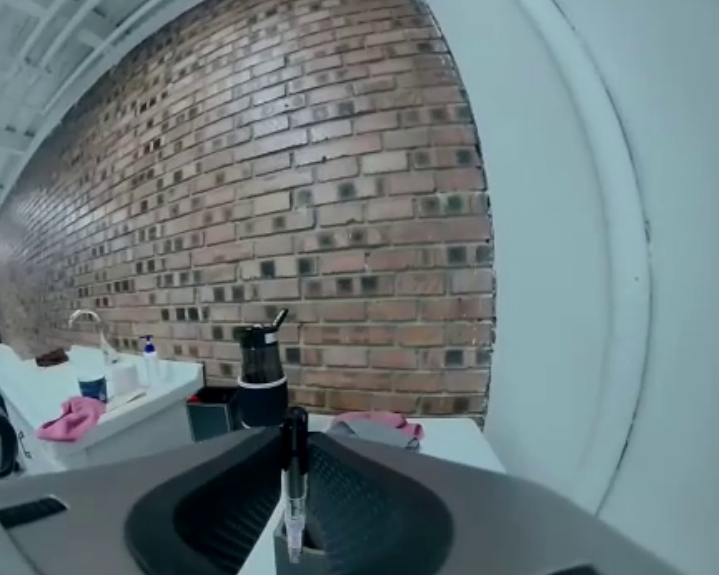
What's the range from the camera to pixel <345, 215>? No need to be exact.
632 mm

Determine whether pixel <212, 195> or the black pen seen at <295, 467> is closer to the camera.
the black pen seen at <295, 467>

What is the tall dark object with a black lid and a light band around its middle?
It looks like a drink bottle.

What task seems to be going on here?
The gripper seems to be picking up or placing a pen at a small holder.

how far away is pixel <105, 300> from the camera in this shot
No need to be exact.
749 mm

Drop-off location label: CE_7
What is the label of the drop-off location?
CE_7

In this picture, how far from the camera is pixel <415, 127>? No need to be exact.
610 mm

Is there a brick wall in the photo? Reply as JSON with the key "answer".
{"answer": "yes"}

